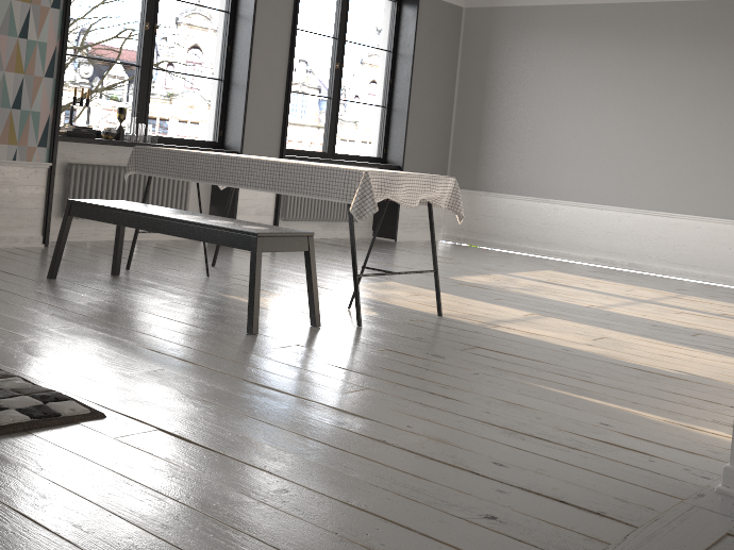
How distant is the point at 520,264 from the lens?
28.7 ft

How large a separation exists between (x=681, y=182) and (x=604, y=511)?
273 inches

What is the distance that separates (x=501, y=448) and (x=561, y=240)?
22.7ft

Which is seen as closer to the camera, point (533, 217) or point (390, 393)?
point (390, 393)

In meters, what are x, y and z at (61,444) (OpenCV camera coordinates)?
(-0.83, 0.45, 2.62)

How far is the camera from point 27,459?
248 cm

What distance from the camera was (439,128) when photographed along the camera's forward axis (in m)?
10.2

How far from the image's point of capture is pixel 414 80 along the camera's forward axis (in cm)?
977

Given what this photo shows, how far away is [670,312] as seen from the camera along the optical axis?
6436mm

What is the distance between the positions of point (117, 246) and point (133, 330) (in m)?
1.55

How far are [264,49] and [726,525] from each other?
21.0ft

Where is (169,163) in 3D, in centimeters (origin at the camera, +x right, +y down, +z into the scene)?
(-118, -67, 560)

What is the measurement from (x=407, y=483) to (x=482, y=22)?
328 inches

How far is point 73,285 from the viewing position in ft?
17.0

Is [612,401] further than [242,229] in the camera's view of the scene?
No

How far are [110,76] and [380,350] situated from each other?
41.3m

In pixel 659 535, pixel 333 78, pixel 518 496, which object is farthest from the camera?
pixel 333 78

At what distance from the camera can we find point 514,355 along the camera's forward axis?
174 inches

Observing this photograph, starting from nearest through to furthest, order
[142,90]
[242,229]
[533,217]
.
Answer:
[242,229], [142,90], [533,217]

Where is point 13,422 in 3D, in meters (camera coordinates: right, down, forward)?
(-0.99, 0.41, 2.70)

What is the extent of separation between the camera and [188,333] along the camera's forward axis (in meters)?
4.22

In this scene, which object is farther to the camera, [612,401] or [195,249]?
[195,249]

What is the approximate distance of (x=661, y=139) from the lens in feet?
29.3
